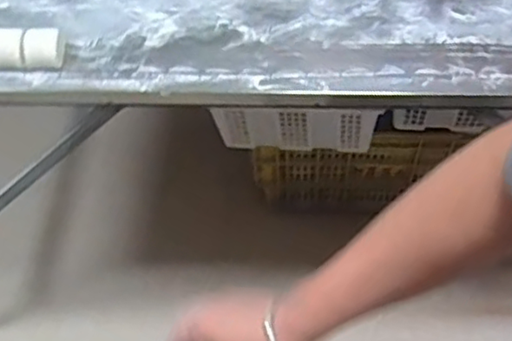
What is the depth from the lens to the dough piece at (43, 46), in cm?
84.1
